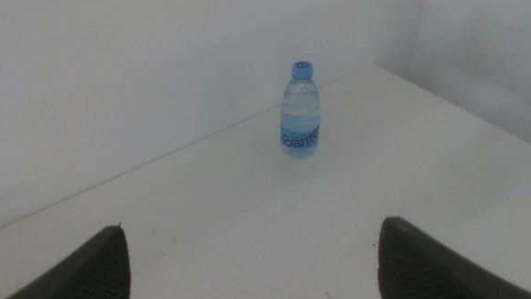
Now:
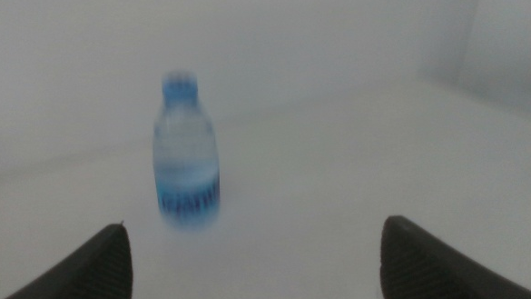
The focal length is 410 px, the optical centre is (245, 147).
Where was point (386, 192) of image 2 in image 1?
[341, 194]
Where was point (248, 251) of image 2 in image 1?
[238, 258]
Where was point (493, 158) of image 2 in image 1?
[428, 152]
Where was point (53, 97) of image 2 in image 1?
[69, 144]
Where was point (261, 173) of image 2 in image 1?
[244, 183]
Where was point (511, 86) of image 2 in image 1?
[459, 63]
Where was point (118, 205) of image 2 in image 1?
[135, 226]
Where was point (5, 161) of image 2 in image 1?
[38, 196]
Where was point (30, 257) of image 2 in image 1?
hidden
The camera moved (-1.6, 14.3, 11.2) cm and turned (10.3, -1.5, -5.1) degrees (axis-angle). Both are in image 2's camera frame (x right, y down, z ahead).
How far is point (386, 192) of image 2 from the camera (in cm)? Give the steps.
In image 1: (341, 194)
Lens distortion: small
Without the rotation = (341, 194) rotated by (-10.3, 1.5, 5.1) degrees = (348, 281)
Disparity in y = 281 - 192 = 89 px
Pixels from centre = 281 - 147 = 134 px
Depth = (focal length * move down - pixels from centre * move ahead) / disparity = (410 * 14.3 - 134 * 11.2) / 89 = (5863 - 1500.8) / 89 = 4362.2 / 89 = 49.0 cm
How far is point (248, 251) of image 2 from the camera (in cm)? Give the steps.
In image 1: (238, 258)
Lens distortion: small
Without the rotation = (238, 258) rotated by (-10.3, 1.5, 5.1) degrees = (235, 341)
Disparity in y = 341 - 251 = 90 px
Pixels from centre = 341 - 147 = 194 px
Depth = (focal length * move down - pixels from centre * move ahead) / disparity = (410 * 14.3 - 194 * 11.2) / 90 = (5863 - 2172.8) / 90 = 3690.2 / 90 = 41.0 cm
